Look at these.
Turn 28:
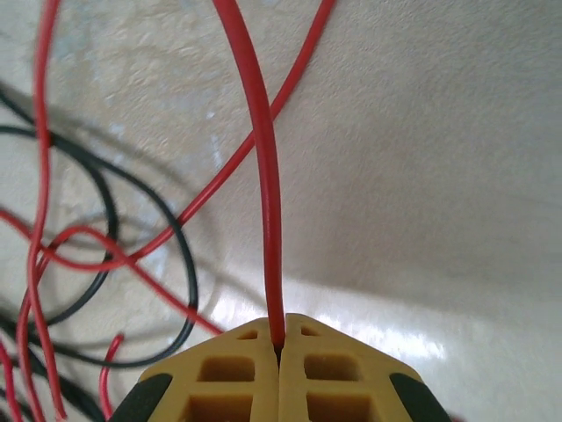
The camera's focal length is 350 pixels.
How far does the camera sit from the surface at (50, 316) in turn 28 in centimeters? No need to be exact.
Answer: 15
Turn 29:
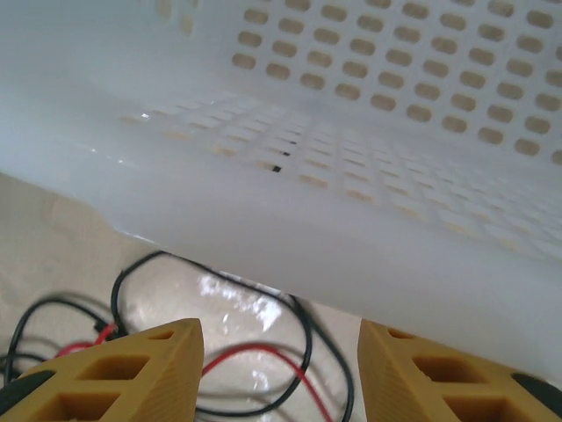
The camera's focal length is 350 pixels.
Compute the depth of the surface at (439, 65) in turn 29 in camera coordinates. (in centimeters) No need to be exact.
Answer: 14
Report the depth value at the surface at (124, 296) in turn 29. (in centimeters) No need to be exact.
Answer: 18
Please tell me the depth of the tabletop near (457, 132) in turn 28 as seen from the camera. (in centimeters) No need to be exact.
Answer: 9
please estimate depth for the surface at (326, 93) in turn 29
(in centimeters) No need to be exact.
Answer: 15
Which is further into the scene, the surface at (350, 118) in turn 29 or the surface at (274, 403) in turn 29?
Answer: surface at (274, 403) in turn 29
